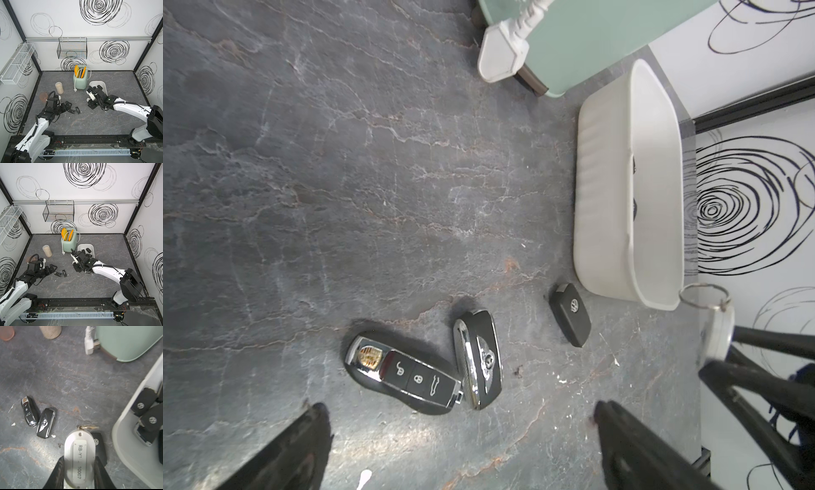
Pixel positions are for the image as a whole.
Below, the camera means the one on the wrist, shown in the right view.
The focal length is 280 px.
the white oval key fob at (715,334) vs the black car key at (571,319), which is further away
black car key
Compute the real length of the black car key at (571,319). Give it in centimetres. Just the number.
6.6
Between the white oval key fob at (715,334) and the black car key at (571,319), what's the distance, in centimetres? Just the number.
11.6
